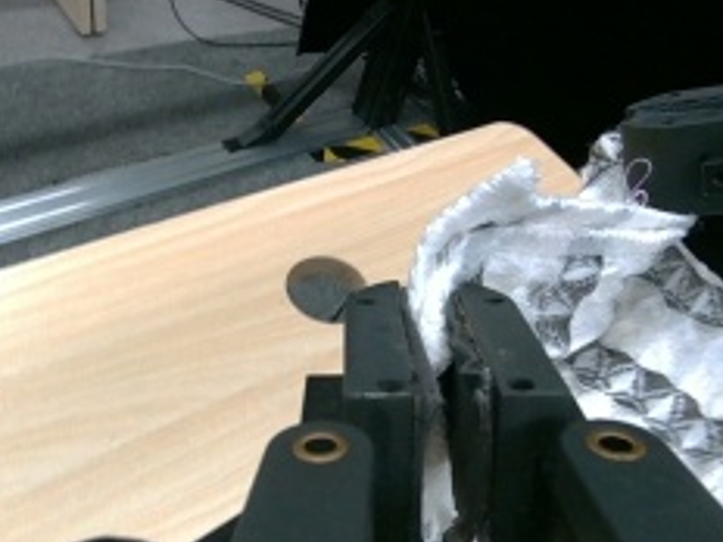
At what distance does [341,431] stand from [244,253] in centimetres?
32.9

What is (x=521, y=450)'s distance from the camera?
0.076m

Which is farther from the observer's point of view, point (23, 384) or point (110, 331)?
point (110, 331)

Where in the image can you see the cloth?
[712, 369]

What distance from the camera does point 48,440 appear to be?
297 mm

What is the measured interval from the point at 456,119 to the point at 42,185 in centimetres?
81.2

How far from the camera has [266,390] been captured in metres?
0.339

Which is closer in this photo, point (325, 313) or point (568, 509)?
point (568, 509)

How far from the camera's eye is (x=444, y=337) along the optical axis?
96 mm

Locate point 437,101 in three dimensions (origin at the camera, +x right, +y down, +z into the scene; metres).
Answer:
(0.158, -0.351, 1.411)

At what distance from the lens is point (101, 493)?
0.287m

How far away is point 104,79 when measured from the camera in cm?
141.8

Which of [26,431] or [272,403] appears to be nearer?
[26,431]

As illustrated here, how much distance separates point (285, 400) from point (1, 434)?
0.416 ft

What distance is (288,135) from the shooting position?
1420mm

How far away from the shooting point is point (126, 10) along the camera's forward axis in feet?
5.193

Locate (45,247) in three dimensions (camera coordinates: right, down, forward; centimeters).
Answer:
(-52.5, -3.8, 112.9)

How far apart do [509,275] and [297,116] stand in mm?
1293
